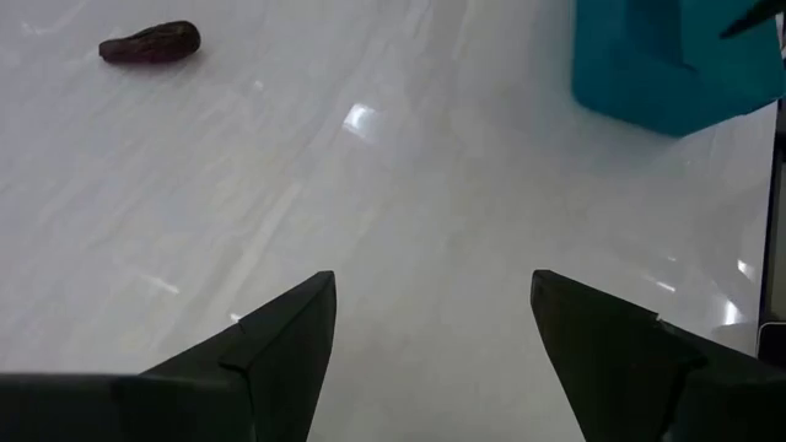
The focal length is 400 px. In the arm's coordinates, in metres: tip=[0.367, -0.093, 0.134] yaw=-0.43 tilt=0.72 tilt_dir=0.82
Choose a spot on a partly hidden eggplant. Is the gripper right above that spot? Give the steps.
Partly hidden eggplant: at (167, 42)
Going straight down, the gripper lands at: (354, 329)
Gap right in the image ≈ -0.123 m
Gap up in the image ≈ 0.168 m
Image right, in the arm's axes = (cos(yaw), sin(yaw)) = (cos(-0.43), sin(-0.43)) = (0.909, -0.417)
Image up, in the arm's axes = (-sin(yaw), cos(yaw)) = (0.417, 0.909)
Move = gap right × image right + gap up × image up = -0.123 × (0.909, -0.417) + 0.168 × (0.417, 0.909) = (-0.042, 0.204) m
Goal = tip + move = (0.367, -0.093) + (-0.042, 0.204) = (0.325, 0.111) m
Length of the move = √((-0.042)² + 0.204²) = 0.208 m
Lined up (within 0.02 m)? 0.208 ≥ 0.02, so no
